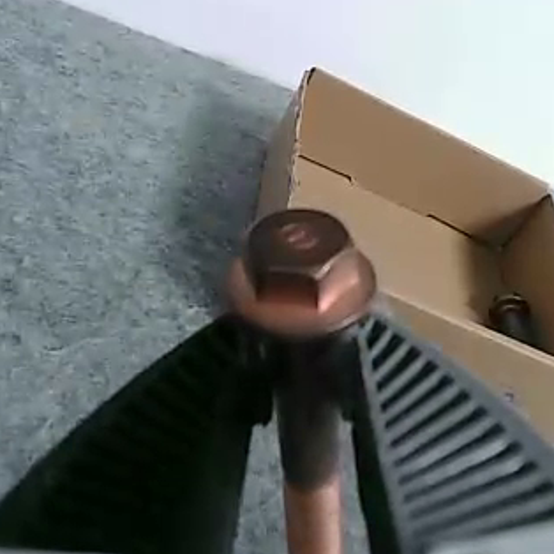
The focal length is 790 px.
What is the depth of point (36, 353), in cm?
26.2
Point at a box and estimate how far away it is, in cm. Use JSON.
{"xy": [457, 228], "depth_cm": 46.2}
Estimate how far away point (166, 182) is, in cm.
37.1
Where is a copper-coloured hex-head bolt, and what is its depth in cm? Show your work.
Location: (300, 281)
Endpoints: (301, 210), (301, 336)
Apparent span = 336 - 210 = 126 px
Real span ~ 1.9 cm
Depth = focal length * real span / apparent span = 790 * 1.9 / 126 = 11.9 cm
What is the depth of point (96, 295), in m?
0.295
